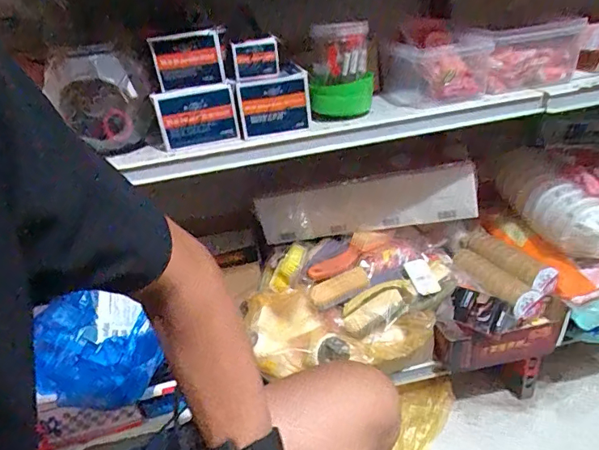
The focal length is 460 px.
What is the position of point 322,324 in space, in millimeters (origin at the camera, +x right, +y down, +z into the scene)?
(39, 165, 757)

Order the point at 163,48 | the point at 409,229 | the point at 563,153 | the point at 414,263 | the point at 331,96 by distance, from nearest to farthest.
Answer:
the point at 163,48
the point at 331,96
the point at 414,263
the point at 409,229
the point at 563,153

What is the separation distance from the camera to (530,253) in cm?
90.1

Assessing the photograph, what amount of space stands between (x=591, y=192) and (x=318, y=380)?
2.198 ft

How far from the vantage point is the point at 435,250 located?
0.887 meters

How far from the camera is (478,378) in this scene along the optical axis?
90.8 cm

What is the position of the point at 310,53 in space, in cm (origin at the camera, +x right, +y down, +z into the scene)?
(1.7, -25.6, 68.6)

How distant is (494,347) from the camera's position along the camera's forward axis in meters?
0.751

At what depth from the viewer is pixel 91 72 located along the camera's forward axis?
0.619 meters

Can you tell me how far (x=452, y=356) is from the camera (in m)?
0.779

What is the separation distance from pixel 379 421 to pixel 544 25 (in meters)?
0.566

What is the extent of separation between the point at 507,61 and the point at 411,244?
1.146 feet

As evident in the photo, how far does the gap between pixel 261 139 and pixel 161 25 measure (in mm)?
196

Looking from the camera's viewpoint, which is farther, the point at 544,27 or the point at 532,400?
the point at 532,400

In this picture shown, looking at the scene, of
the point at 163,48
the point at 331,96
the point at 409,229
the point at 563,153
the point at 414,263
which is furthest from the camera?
the point at 563,153

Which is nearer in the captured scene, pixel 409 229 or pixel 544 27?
pixel 544 27

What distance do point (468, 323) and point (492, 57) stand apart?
0.415m

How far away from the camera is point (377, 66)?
791 mm

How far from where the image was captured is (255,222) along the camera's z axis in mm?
947

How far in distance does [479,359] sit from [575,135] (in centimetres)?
54.2

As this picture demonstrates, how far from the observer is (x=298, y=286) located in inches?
31.01

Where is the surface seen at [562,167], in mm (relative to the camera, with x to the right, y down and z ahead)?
(608, -134, 1065)

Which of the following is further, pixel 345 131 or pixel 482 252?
pixel 482 252
